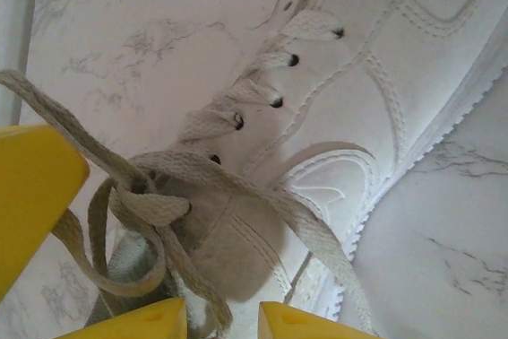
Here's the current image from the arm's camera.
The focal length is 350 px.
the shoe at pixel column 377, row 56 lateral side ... right
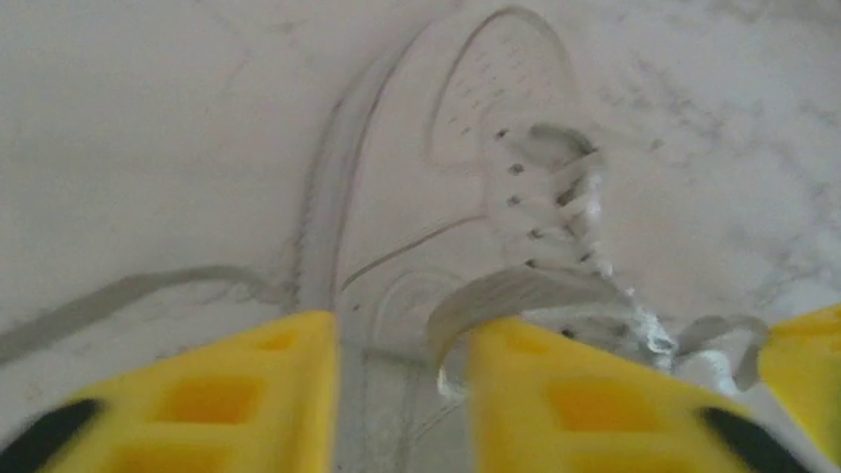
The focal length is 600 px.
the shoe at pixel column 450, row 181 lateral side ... right
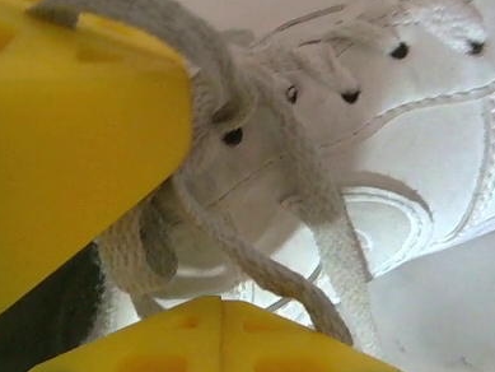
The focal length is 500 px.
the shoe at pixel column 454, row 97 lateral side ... right
